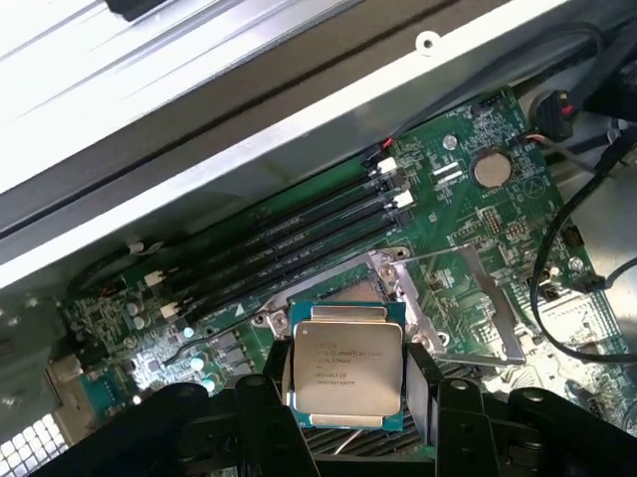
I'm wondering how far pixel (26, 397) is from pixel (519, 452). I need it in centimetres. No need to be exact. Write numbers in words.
twenty-two centimetres
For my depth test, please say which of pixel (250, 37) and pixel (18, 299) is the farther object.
pixel (250, 37)
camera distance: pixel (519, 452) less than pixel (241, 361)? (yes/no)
yes
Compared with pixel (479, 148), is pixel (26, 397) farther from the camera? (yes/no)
no
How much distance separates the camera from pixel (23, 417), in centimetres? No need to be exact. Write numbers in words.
twenty centimetres
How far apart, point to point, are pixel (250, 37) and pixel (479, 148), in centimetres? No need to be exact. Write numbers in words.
sixteen centimetres
